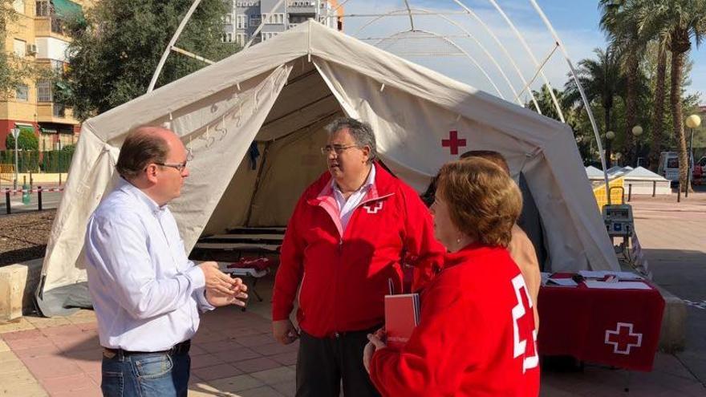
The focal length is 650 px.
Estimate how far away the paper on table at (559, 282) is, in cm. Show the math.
Edge pixels: (545, 282), (577, 282)
Actual span ≈ 24.0 cm
Apparent span = 577 - 545 = 32 px
Depth = focal length × actual span / apparent span = 650 × 24.0 / 32 = 487.5 cm
